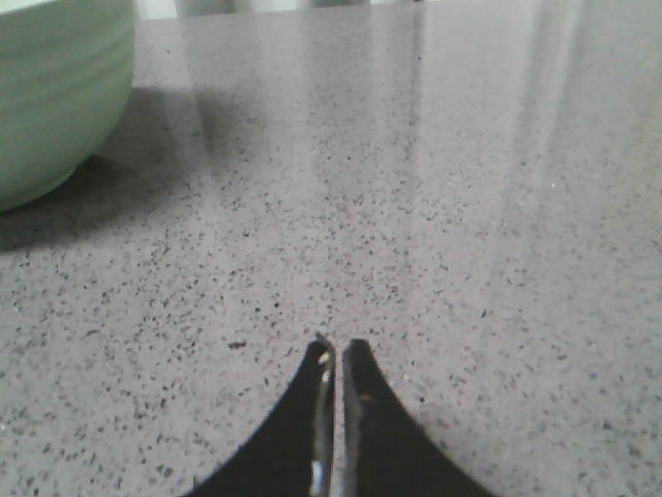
Operator: Identify the one closer to the camera: the bowl seen at 51,103 or point 403,117.
A) the bowl seen at 51,103
B) point 403,117
Robot: A) the bowl seen at 51,103
Operator: Is it the case that point 632,189 lies farther from the camera than point 203,270?
A) No
B) Yes
Robot: B) Yes
Operator: Out of point 131,441 and point 97,221, which one is the farther away?
A) point 97,221
B) point 131,441
Robot: A) point 97,221
Operator: Between the bowl seen at 51,103 and point 450,210, how far is it?
A) 31.4 inches
B) 7.0 inches
C) 14.9 inches
Robot: B) 7.0 inches
